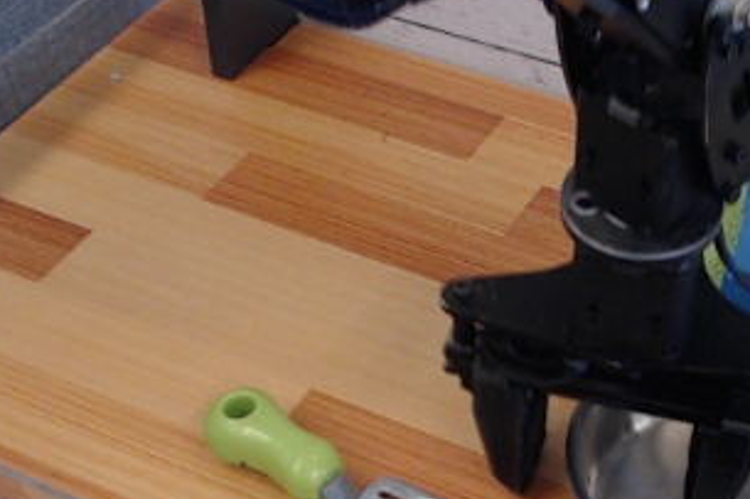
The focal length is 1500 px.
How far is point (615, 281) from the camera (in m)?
0.369
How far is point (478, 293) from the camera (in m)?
0.401
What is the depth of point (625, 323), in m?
0.378
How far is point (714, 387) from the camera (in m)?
0.405
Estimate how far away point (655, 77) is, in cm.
33.9
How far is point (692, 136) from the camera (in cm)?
33.3
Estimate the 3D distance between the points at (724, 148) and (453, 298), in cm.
9.9
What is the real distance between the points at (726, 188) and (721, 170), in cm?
0.8
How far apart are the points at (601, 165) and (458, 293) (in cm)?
7.0
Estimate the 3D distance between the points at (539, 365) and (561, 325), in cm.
1.9
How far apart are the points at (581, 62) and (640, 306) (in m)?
0.064
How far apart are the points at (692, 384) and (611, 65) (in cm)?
10.1
